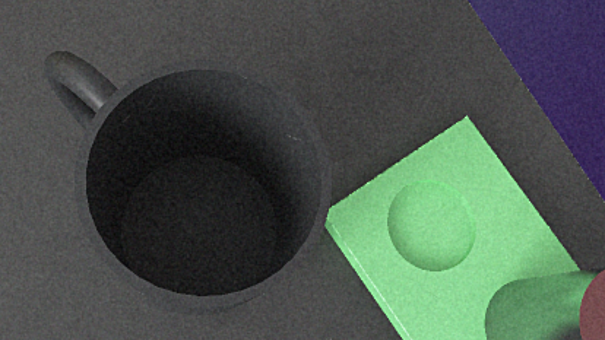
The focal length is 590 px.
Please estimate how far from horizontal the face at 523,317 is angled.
90°.
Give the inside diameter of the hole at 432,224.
0.041 m.
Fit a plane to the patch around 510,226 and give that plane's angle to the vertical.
90°.
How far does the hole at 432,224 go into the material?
0.005 m.
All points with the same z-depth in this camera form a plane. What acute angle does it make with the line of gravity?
71°.
